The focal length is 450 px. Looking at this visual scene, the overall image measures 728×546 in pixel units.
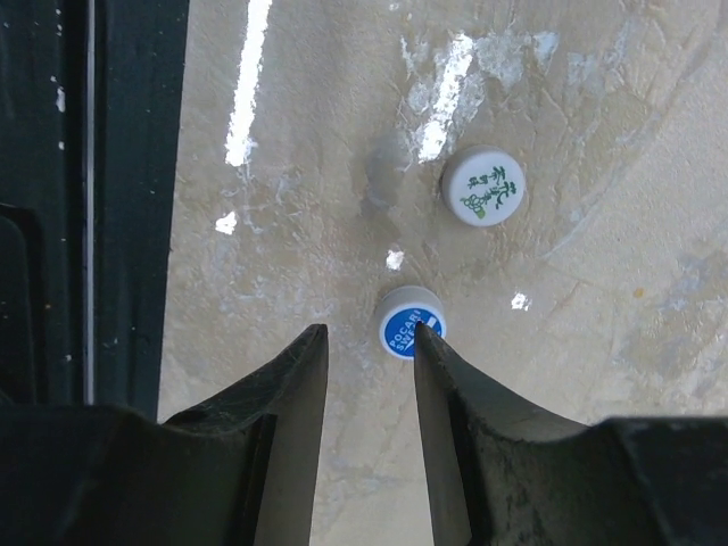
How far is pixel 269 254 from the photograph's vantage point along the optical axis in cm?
18.9

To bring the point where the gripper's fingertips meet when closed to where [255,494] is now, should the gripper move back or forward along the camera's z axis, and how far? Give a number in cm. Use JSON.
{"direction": "back", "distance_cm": 8.5}

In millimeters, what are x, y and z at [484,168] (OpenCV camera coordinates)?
(41, -41, 165)

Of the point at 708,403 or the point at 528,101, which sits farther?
the point at 708,403

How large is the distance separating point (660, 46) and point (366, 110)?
108 mm

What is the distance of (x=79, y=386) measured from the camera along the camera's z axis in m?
0.217

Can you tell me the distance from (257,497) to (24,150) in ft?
0.560

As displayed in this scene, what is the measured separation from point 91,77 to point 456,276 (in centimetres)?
15.9

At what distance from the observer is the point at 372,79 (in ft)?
0.530

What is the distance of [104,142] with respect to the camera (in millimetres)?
169

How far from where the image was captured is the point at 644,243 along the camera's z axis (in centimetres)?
19.3

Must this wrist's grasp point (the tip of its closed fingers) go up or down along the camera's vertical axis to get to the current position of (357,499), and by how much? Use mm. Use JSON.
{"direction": "down", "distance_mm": 109}

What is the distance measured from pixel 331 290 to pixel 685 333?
17.1 cm

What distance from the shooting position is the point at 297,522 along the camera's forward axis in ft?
0.315

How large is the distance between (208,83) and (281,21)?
1.35 inches

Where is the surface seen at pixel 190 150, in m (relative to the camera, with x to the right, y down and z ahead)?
(-0.070, -0.049, 0.171)

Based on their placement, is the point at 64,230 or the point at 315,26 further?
the point at 64,230

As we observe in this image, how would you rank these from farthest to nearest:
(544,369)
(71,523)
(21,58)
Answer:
(544,369) > (21,58) > (71,523)

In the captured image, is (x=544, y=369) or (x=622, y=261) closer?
(x=622, y=261)

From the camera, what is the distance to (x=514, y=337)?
211 mm

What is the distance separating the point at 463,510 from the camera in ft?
0.226

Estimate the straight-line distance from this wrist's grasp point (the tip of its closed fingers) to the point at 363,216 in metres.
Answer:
0.056

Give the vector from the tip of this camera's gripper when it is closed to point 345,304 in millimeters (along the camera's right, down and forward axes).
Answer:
(-11, -7, 52)

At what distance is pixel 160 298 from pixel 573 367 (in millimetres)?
199

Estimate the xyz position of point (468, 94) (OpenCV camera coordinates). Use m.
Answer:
(0.035, -0.068, 0.165)

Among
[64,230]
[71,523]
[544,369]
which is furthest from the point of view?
[544,369]

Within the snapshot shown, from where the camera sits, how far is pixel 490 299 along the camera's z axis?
202 millimetres
